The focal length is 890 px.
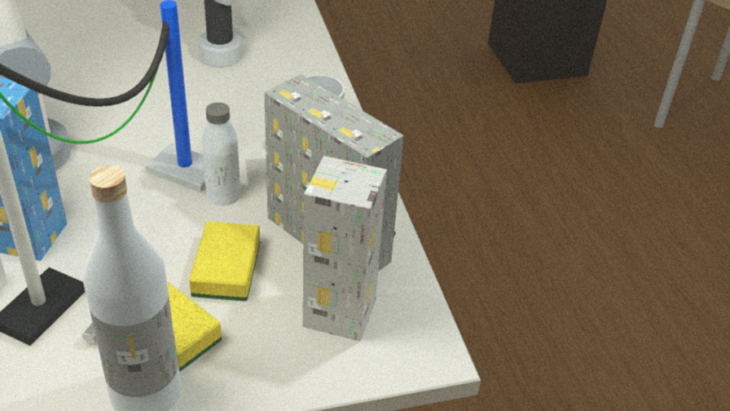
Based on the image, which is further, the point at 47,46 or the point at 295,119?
the point at 47,46

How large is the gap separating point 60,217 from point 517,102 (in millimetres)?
1873

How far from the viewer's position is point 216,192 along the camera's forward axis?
1186 millimetres

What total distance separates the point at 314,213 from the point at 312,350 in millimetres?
186

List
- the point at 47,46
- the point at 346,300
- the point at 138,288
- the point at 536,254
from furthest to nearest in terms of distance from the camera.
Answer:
the point at 536,254, the point at 47,46, the point at 346,300, the point at 138,288

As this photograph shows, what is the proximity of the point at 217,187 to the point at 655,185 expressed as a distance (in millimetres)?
1653

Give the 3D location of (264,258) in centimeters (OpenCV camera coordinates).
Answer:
(-12.7, 6.8, 113.0)

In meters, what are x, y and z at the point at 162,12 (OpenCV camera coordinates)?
(-0.245, -0.233, 1.080)

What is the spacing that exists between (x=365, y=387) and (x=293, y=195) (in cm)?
26.4

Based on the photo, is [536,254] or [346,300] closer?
[346,300]

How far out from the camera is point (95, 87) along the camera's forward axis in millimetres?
1394

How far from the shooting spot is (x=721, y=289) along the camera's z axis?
219.8 cm

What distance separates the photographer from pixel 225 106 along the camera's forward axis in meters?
1.130

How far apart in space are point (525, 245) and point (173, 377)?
148.2 cm

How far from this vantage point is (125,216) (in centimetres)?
79.1

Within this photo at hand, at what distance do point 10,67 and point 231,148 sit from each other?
291 millimetres

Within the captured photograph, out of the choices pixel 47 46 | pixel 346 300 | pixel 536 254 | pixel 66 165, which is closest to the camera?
pixel 346 300

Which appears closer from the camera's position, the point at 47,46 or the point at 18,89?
the point at 18,89

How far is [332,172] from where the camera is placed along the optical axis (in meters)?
0.940

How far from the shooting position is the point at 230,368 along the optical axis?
0.998 meters

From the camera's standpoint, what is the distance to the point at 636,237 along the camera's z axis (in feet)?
7.630

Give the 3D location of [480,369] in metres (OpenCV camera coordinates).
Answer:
(0.255, 0.362, 1.972)

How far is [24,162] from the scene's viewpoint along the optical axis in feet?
3.359
